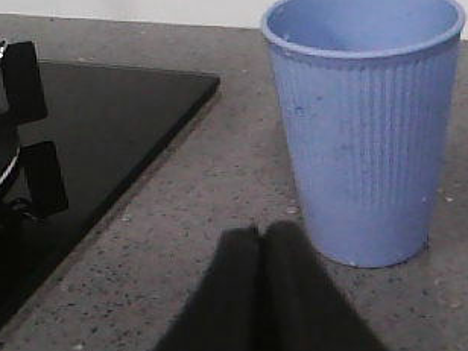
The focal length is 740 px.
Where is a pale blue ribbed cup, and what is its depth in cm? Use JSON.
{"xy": [369, 105], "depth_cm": 27.5}
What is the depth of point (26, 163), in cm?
41.1
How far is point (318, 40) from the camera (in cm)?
33.9
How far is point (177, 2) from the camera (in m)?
0.612
